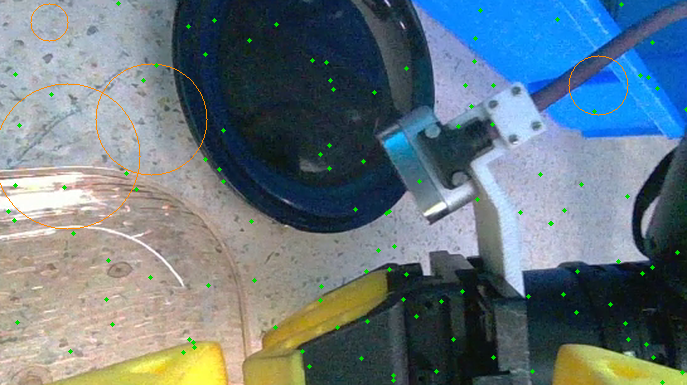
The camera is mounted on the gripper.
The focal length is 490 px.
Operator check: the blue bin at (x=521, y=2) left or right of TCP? right
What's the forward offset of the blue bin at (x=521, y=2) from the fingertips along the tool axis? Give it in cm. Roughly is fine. 22 cm
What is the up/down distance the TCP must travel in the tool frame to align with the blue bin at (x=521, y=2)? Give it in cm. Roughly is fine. 4 cm up
